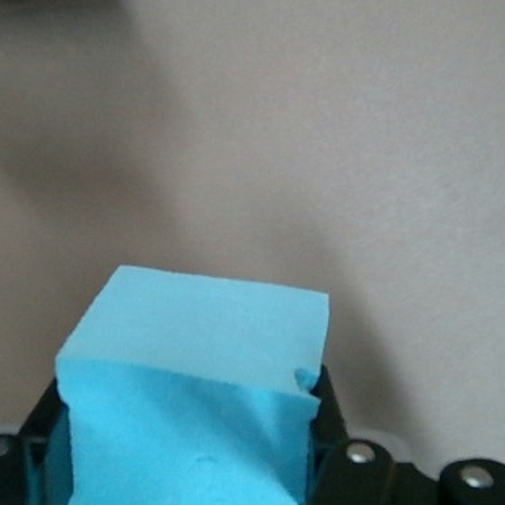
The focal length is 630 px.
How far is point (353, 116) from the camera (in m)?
0.29
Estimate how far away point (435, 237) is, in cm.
31.0
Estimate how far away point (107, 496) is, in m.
0.14
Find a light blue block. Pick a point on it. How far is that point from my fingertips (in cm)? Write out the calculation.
Where the fingertips would meet: pixel (194, 417), depth ~ 16.4 cm
Light blue block: pixel (187, 374), depth ~ 12.9 cm
Ahead = object depth - fingertip depth = 12.9 - 16.4 = -3.5 cm
Right of the fingertips ~ 0.1 cm
Down from the fingertips ~ -2.2 cm
Distance = sqrt(ahead**2 + right**2 + down**2) = sqrt((-3.5)**2 + 0.1**2 + (-2.2)**2) = 4.1 cm
